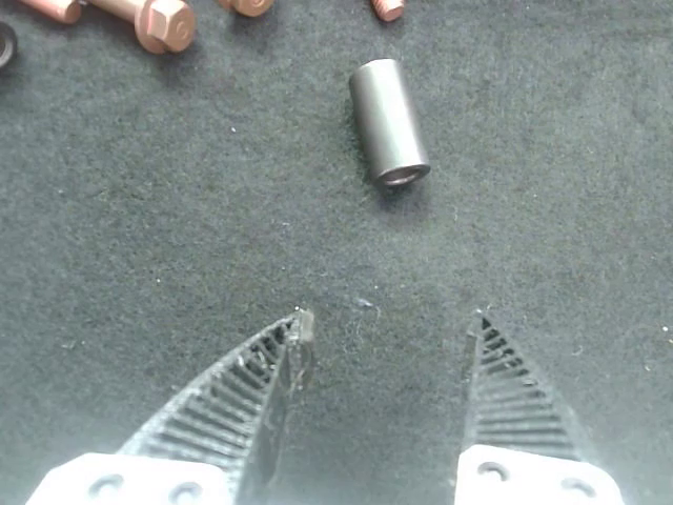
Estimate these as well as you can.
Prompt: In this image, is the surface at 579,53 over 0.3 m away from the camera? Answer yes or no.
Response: no

